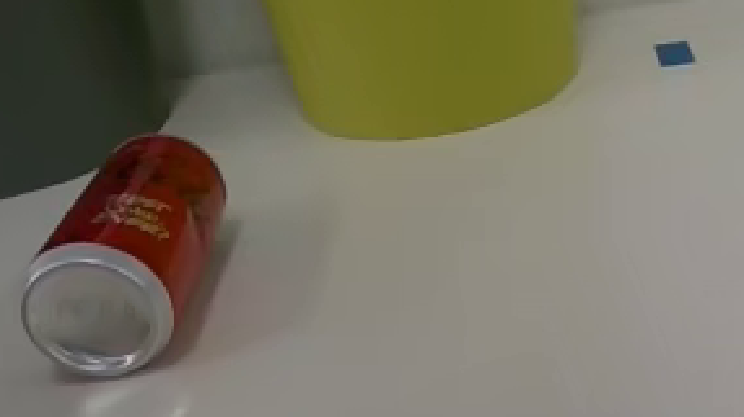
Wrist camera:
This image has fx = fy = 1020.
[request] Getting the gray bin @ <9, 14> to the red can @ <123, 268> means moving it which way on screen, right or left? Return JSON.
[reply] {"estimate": "right"}
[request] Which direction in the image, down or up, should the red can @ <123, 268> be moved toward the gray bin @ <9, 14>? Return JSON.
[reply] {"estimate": "up"}
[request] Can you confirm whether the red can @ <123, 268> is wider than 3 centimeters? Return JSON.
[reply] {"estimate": true}
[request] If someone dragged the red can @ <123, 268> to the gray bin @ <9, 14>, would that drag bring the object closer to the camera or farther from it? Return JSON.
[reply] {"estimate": "farther"}
